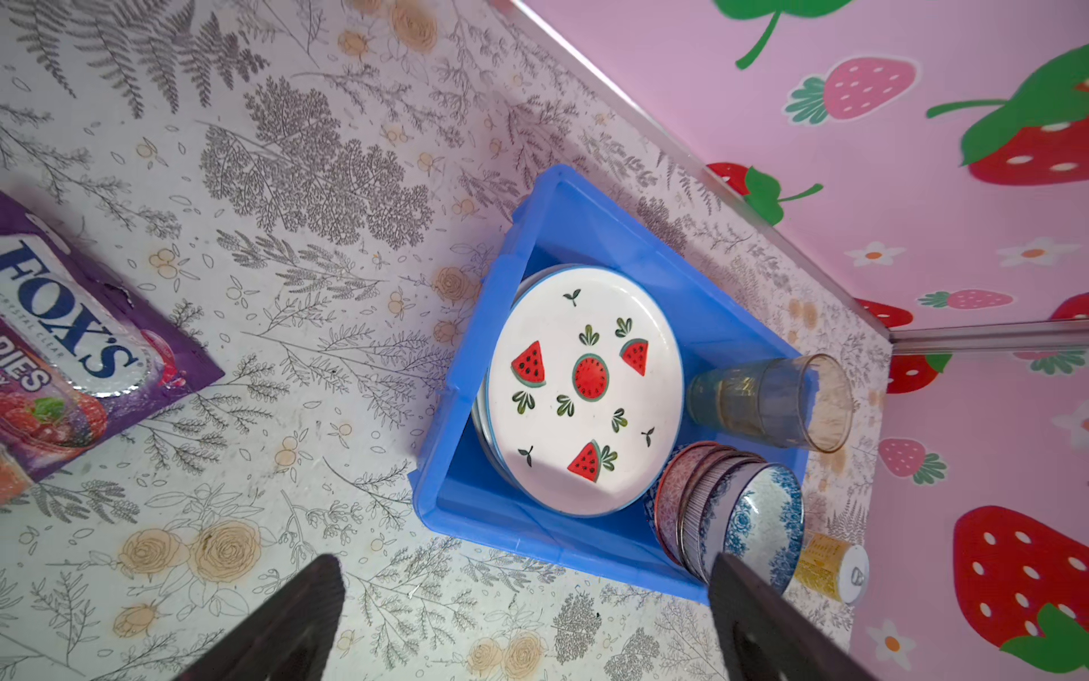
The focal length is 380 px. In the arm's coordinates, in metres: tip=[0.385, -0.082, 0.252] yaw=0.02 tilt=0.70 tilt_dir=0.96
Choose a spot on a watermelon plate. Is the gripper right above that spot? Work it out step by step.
Watermelon plate: pixel (583, 383)
Spot straight below the gripper: (391, 446)
Error right in the picture ≈ 0.159 m
Error up in the picture ≈ 0.048 m
Picture right, in the arm's axes = (cos(yaw), sin(yaw)) = (cos(0.02), sin(0.02)) = (1.000, 0.020)
Picture up, in the arm's axes = (-sin(yaw), cos(yaw)) = (-0.020, 1.000)
Move = error right × picture right + error up × picture up = 0.159 × (1.000, 0.020) + 0.048 × (-0.020, 1.000) = (0.158, 0.051) m
New position = tip + move = (0.385, -0.082) + (0.158, 0.051) = (0.543, -0.031) m
Distance to move = √(0.158² + 0.051²) = 0.166 m
Lined up (within 0.02 m)? 0.166 ≥ 0.02, so no
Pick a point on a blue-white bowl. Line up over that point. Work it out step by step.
Blue-white bowl: pixel (760, 518)
Spot straight below the gripper: (391, 446)
Error right in the picture ≈ 0.325 m
Error up in the picture ≈ -0.072 m
Picture right, in the arm's axes = (cos(yaw), sin(yaw)) = (cos(0.02), sin(0.02)) = (1.000, 0.020)
Picture up, in the arm's axes = (-sin(yaw), cos(yaw)) = (-0.020, 1.000)
Move = error right × picture right + error up × picture up = 0.325 × (1.000, 0.020) + (-0.072) × (-0.020, 1.000) = (0.326, -0.065) m
New position = tip + move = (0.385, -0.082) + (0.326, -0.065) = (0.711, -0.147) m
Distance to move = √(0.326² + (-0.065)²) = 0.332 m
Lined up already (within 0.02 m)? 0.332 ≥ 0.02, so no
